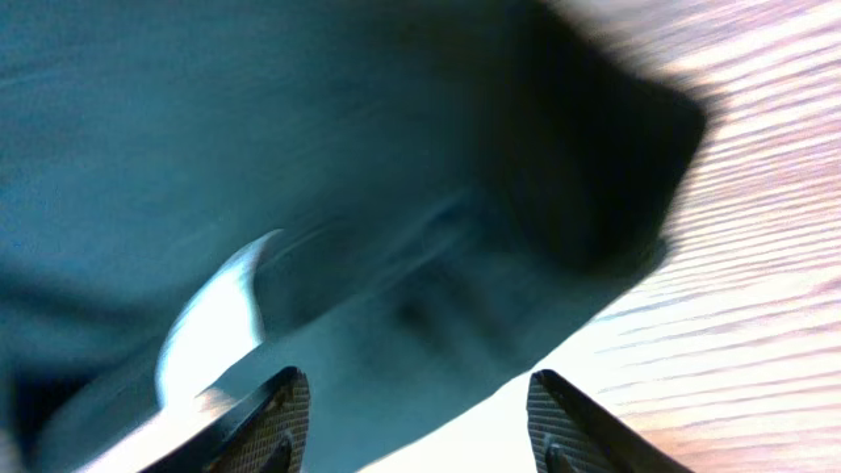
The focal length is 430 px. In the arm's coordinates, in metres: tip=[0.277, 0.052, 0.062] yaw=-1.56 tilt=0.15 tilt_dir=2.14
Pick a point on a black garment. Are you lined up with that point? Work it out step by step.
Black garment: pixel (415, 130)
Going straight down, the gripper lands at: (442, 237)
Offset right in the image: about -0.010 m
Offset up in the image: about 0.039 m
Image right, in the arm's axes = (cos(yaw), sin(yaw)) = (cos(-1.56), sin(-1.56)) = (0.011, -1.000)
Image up, in the arm's axes = (-sin(yaw), cos(yaw)) = (1.000, 0.011)
Move = offset right * image right + offset up * image up = -0.010 * (0.011, -1.000) + 0.039 * (1.000, 0.011) = (0.039, 0.010) m
Goal = tip + move = (0.277, 0.052) + (0.039, 0.010) = (0.316, 0.062) m
Distance to move = sqrt(0.039^2 + 0.010^2) = 0.040 m
Lined up (within 0.02 m)? 0.040 >= 0.02, so no
